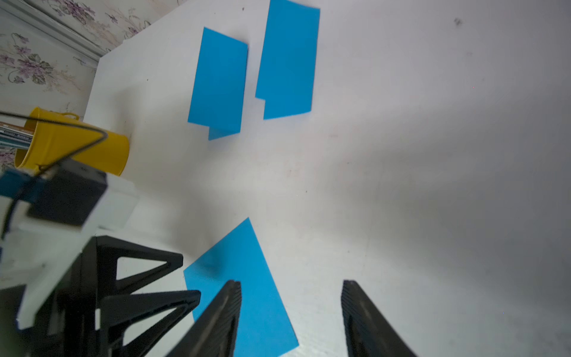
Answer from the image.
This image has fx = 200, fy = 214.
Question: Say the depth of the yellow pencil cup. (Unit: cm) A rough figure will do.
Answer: 30

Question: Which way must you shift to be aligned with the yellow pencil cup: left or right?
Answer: left

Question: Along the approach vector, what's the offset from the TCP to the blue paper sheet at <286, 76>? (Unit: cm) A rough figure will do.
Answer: 17

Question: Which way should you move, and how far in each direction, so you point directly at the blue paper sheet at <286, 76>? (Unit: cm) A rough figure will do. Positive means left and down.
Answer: [0, -8]

